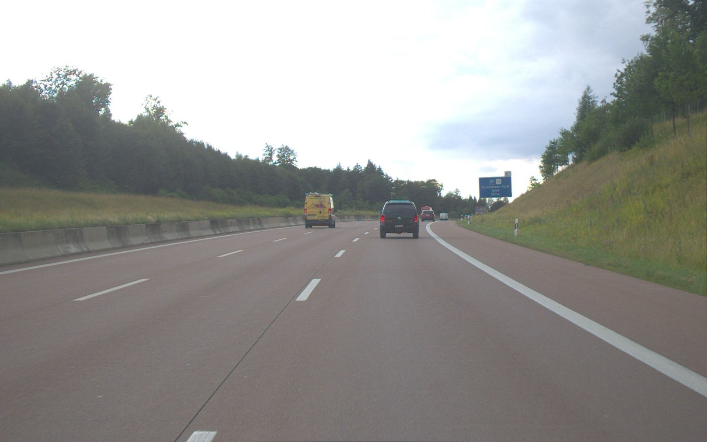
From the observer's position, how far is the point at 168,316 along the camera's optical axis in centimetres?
1693

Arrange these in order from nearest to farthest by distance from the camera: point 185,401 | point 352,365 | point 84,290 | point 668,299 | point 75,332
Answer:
point 185,401
point 352,365
point 75,332
point 668,299
point 84,290

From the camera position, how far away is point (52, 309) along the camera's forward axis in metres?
18.0

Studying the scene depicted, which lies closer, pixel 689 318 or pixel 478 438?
pixel 478 438

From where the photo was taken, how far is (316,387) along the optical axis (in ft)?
34.3

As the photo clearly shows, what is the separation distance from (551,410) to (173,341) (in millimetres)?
5931

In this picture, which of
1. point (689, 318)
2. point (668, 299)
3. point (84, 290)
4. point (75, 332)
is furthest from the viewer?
point (84, 290)

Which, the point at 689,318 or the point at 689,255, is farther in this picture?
the point at 689,255

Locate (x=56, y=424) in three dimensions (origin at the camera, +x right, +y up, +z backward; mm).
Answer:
(-2037, -1427, -8714)

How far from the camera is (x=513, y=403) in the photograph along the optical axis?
9.76 metres

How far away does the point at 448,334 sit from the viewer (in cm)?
1486

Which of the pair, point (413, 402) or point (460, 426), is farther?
point (413, 402)

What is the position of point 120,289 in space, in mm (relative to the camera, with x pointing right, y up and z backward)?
(-4032, -1274, -22073)

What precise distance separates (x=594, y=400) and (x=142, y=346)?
5.52 meters

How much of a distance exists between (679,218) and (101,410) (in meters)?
35.5

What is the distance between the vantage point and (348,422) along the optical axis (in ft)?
29.0

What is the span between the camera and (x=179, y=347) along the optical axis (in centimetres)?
1341

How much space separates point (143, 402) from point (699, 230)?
1228 inches

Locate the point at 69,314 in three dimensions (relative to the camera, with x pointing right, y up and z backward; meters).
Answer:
(-3.85, -1.32, -17.26)

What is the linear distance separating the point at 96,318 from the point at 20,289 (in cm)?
617

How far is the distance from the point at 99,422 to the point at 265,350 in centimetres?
438

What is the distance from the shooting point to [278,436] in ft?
27.1

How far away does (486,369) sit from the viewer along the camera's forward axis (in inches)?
459
